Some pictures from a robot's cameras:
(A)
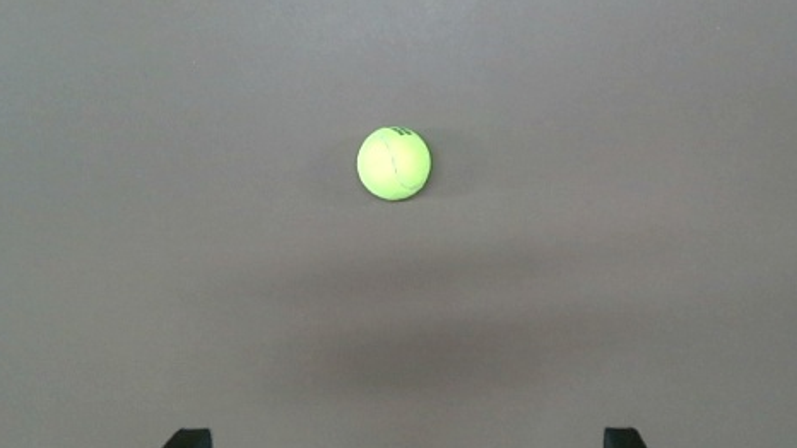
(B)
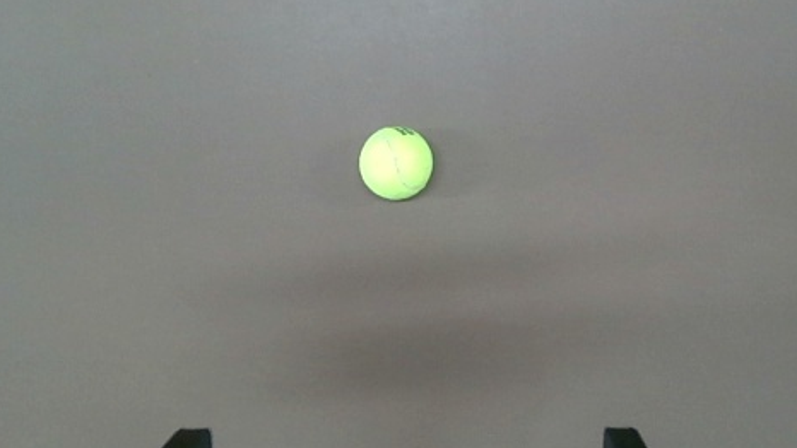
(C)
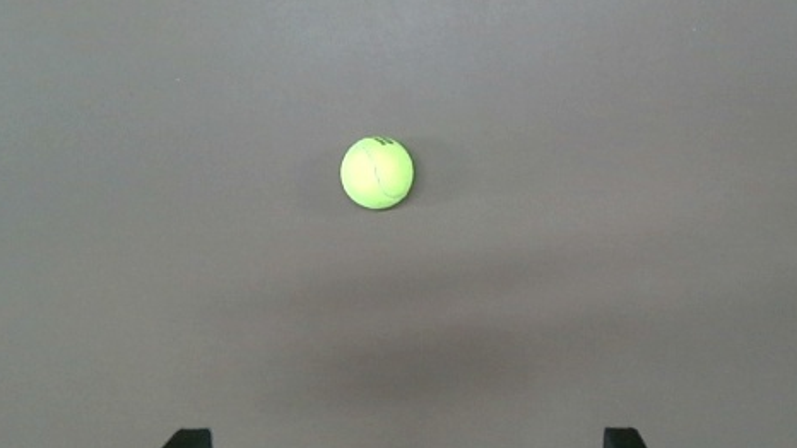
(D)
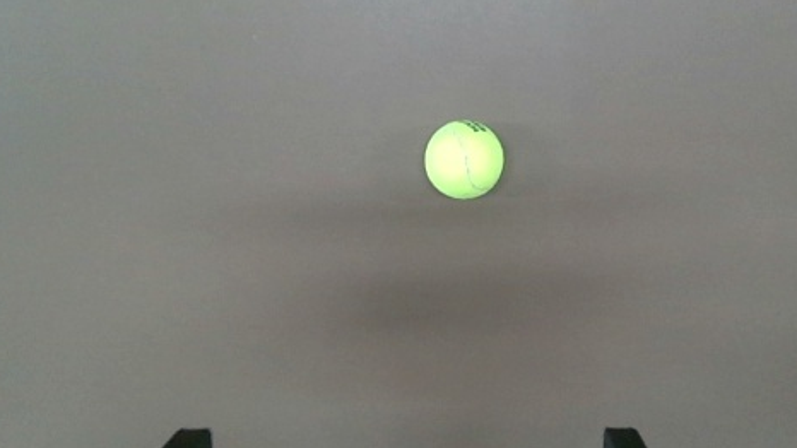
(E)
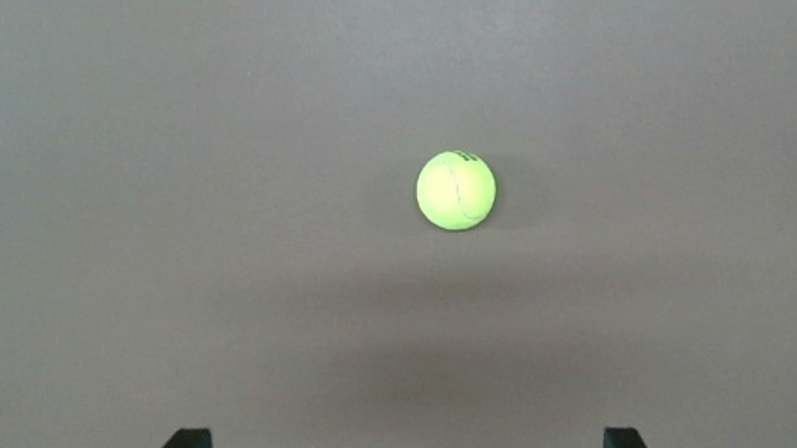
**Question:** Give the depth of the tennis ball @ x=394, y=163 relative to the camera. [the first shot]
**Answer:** 0.578 m

